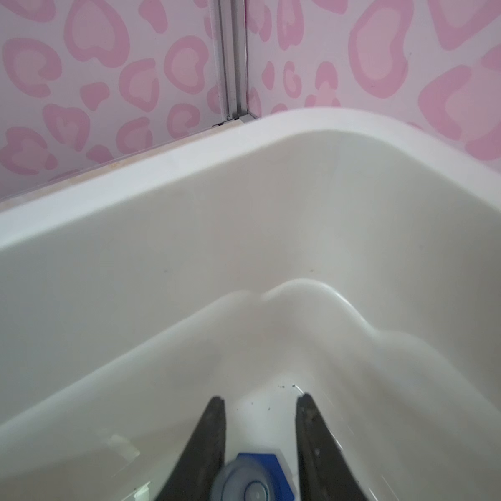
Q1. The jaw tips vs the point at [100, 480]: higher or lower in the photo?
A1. Higher

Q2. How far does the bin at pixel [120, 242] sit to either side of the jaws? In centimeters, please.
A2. Left: 3.5 centimetres

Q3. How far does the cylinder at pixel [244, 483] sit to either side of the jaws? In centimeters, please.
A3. Left: 0.6 centimetres

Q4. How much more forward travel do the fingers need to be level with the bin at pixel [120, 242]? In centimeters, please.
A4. Around 0.5 centimetres

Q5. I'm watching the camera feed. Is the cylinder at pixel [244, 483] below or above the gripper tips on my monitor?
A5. Below

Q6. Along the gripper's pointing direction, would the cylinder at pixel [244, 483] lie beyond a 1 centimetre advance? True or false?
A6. True

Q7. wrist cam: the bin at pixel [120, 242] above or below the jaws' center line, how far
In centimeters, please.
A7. Up: 5.6 centimetres

